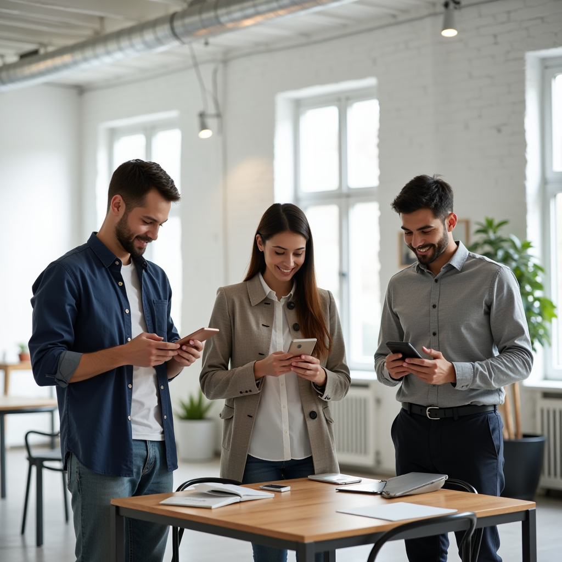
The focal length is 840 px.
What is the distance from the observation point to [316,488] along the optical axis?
2.85 meters

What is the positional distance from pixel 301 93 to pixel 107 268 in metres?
5.60

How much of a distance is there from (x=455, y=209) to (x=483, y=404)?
3.79m

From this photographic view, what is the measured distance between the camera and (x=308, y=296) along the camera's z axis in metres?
3.25

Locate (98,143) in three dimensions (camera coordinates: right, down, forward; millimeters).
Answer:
(-2169, -1634, 9969)

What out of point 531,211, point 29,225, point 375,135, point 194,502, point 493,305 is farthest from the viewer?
point 29,225

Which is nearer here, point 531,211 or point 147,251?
point 531,211

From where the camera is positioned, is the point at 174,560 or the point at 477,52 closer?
the point at 174,560

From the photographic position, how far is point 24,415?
9.43 meters

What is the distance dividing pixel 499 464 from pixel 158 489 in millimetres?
1298

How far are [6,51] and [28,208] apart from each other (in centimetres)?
184

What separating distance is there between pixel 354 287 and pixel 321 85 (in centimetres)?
191

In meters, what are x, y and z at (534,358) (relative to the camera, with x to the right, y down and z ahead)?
(2.03, 0.62, 6.70)

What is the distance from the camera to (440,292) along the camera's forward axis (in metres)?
3.34

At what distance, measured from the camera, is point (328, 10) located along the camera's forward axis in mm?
7160

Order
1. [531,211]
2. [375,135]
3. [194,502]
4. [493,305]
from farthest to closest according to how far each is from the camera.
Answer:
1. [375,135]
2. [531,211]
3. [493,305]
4. [194,502]

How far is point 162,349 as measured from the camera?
2.71 metres

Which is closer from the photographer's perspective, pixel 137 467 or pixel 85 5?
pixel 137 467

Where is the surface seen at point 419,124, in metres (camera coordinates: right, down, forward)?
(1.16, -1.31, 7.06)

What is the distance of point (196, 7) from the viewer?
6.40 meters

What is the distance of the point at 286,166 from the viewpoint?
27.2 feet

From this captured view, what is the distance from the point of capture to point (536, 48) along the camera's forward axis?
253 inches

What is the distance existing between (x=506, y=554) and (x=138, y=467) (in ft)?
9.98
